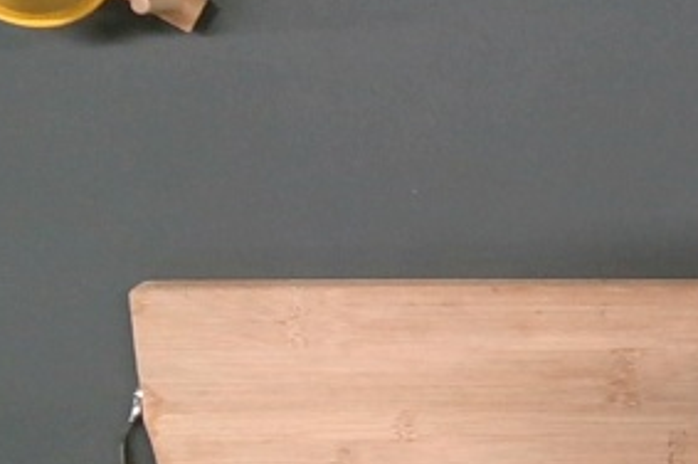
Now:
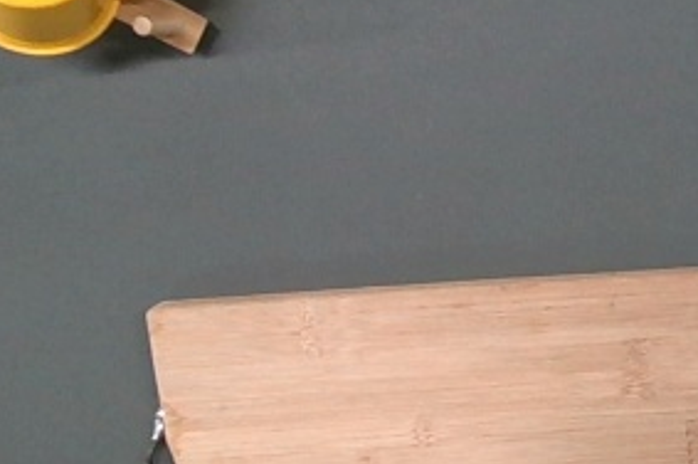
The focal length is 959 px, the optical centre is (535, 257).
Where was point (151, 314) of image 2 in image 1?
[134, 294]
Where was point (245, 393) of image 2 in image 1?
[226, 379]
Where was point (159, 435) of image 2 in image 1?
[136, 415]
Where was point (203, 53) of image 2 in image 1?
[201, 31]
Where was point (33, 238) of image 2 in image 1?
[16, 208]
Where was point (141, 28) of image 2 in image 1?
[139, 6]
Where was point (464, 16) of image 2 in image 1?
[472, 11]
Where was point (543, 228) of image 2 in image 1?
[539, 231]
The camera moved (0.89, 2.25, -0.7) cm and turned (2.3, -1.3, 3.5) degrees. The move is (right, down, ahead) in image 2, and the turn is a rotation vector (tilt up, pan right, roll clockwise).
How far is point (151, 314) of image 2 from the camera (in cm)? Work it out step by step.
Match in image 1: (134, 294)
Lens distortion: small
With the camera's turn undone = (134, 294) rotated by (-2.3, 1.3, -3.5) degrees = (162, 356)
Shift in y = 356 - 314 = 42 px
Pixels from centre = 356 - 257 = 99 px
Depth = (focal length * move down - pixels from centre * move ahead) / shift = (959 * 2.25 - 99 * (-0.7)) / 42 = (2157.75 - (-69.3)) / 42 = 2227.05 / 42 = 53.0 cm
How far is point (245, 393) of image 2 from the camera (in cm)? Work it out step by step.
Match in image 1: (226, 379)
Lens distortion: small
With the camera's turn undone = (226, 379) rotated by (-2.3, 1.3, -3.5) degrees = (257, 435)
Shift in y = 435 - 393 = 42 px
Pixels from centre = 435 - 257 = 178 px
Depth = (focal length * move down - pixels from centre * move ahead) / shift = (959 * 2.25 - 178 * (-0.7)) / 42 = (2157.75 - (-124.6)) / 42 = 2282.35 / 42 = 54.3 cm
